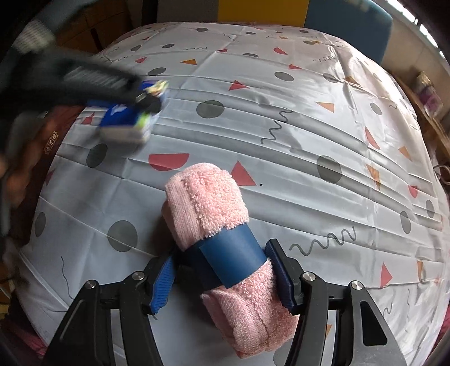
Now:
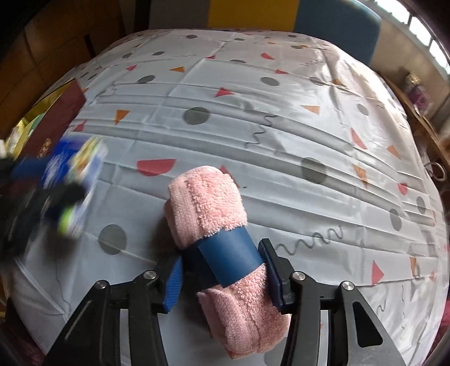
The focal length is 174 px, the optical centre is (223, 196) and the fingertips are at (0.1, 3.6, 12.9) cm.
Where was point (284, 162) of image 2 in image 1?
[300, 159]
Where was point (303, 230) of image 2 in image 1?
[318, 230]
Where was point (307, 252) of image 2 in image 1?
[321, 253]
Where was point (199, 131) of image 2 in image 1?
[213, 124]
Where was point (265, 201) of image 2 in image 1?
[281, 199]
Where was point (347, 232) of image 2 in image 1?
[360, 234]
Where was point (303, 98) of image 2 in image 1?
[318, 94]
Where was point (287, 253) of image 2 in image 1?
[301, 253]
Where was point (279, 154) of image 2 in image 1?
[296, 151]
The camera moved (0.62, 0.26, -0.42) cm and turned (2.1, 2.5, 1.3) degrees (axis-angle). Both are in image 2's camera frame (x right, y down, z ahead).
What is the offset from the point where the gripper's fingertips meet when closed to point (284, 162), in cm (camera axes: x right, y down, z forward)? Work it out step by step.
Match in image 1: (300, 159)
Lens distortion: small
Corrected for the turn = (300, 159) rotated by (-2.1, -2.5, -1.3) degrees = (290, 165)
Disparity in x = 290 - 284 = 6 px, too small to triangulate
Depth ≈ 15.6 cm
Right of the camera ≈ 5.8 cm
Down from the camera ≈ -3.3 cm
Offset = (right, down, depth) - fingertips = (5.8, -3.3, 15.6) - (0.1, 3.6, 12.9) = (5.7, -6.9, 2.7) cm
Between the fingers? no
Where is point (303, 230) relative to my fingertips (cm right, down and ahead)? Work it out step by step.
Match in image 1: (318, 230)
Lens distortion: too large to triangulate
Depth ≈ 13.0 cm
Right of the camera ≈ 6.5 cm
Down from the camera ≈ 2.7 cm
Offset = (right, down, depth) - fingertips = (6.5, 2.7, 13.0) - (0.1, 3.6, 12.9) = (6.4, -0.9, 0.1) cm
Between the fingers? no
